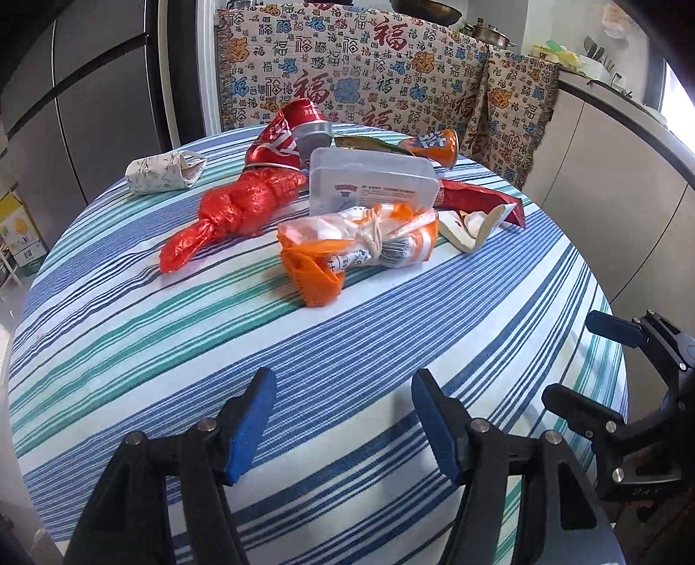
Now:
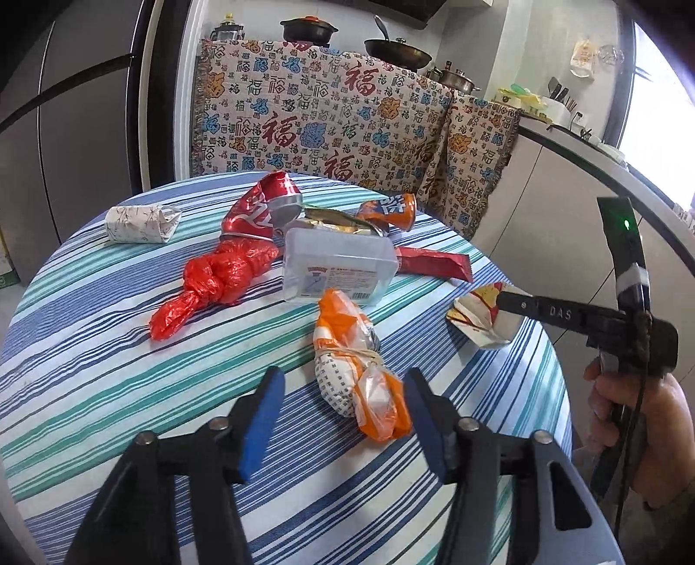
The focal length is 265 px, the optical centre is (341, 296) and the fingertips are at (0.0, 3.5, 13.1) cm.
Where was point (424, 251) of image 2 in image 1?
[469, 186]
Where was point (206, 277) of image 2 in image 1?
[223, 204]
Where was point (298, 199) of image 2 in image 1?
[326, 127]
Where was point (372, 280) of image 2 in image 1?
[410, 202]
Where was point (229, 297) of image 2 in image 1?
[249, 226]
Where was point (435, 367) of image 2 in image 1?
[486, 308]
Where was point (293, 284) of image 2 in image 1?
[321, 211]
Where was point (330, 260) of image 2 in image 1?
[360, 175]
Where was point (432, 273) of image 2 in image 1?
[479, 209]
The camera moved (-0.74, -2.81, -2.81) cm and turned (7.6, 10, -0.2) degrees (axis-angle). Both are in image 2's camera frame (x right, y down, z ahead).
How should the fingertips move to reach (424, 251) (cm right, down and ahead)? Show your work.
In image 1: (469, 186)
Lens distortion: too large to triangulate
Depth ≈ 27.9 cm
Right of the camera ≈ 9.1 cm
Down from the camera ≈ -4.9 cm
From the fingertips = (right, down, depth) − fingertips = (9.1, -4.9, 27.9) − (0.0, 3.5, 13.1) = (9.1, -8.4, 14.8) cm
Would the fingertips close on that exact spot? no
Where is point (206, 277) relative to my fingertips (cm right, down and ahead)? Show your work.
In image 1: (223, 204)
Lens distortion: too large to triangulate
Depth ≈ 18.0 cm
Right of the camera ≈ -10.2 cm
Down from the camera ≈ -1.4 cm
From the fingertips = (right, down, depth) − fingertips = (-10.2, -1.4, 18.0) − (0.0, 3.5, 13.1) = (-10.2, -4.9, 4.9) cm
Would the fingertips close on that exact spot? no
